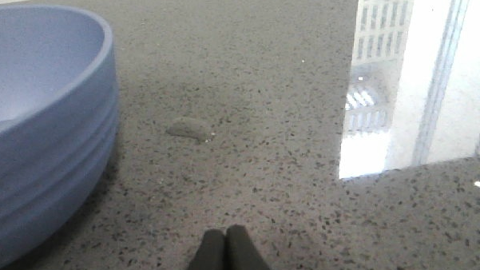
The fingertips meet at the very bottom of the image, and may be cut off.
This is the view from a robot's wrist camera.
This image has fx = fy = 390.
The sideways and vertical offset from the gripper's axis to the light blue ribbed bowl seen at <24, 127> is 55 millimeters left and 40 millimeters up.
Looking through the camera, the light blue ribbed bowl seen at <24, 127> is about 106 millimeters away.
